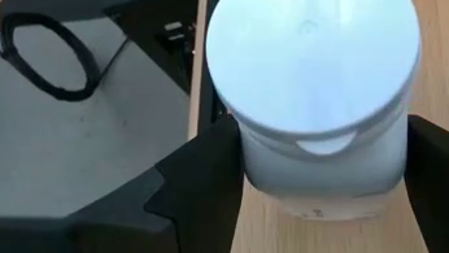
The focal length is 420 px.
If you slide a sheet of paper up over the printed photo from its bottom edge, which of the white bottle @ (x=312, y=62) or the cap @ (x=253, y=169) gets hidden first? the cap
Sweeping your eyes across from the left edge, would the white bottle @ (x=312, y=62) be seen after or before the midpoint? after
